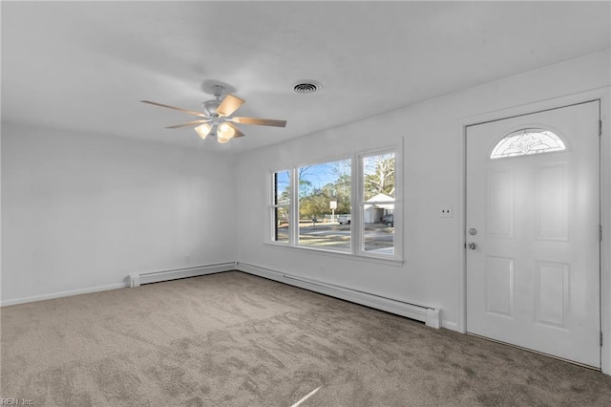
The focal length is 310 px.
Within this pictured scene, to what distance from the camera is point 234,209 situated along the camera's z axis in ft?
22.9

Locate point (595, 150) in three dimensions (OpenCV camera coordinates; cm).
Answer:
(241, -44, 258)

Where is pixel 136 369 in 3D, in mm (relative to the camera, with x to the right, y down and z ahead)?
(-1414, 1382, 2592)

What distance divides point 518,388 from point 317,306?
239 cm

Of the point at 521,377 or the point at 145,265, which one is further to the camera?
the point at 145,265

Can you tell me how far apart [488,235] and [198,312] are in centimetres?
354

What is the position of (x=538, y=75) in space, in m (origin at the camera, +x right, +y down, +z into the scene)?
(2.14, -1.17, 2.84)

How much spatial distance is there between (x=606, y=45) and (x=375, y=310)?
3393 mm

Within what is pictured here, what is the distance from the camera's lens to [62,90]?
328 cm

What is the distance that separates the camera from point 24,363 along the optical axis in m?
2.68

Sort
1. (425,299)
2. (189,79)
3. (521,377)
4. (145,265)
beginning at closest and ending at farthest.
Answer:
(521,377) → (189,79) → (425,299) → (145,265)

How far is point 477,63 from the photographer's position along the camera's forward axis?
2.74 metres

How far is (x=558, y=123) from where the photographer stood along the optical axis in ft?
9.07

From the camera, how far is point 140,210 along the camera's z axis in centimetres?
566

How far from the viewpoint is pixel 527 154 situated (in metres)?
2.94

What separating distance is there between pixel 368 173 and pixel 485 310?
220 centimetres

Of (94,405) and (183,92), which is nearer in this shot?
(94,405)

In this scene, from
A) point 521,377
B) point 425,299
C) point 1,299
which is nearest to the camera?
point 521,377

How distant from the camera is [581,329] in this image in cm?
262

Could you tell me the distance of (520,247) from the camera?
2971mm

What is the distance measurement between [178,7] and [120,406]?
2647mm

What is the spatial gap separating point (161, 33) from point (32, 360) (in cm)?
298

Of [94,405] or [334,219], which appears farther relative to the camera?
[334,219]
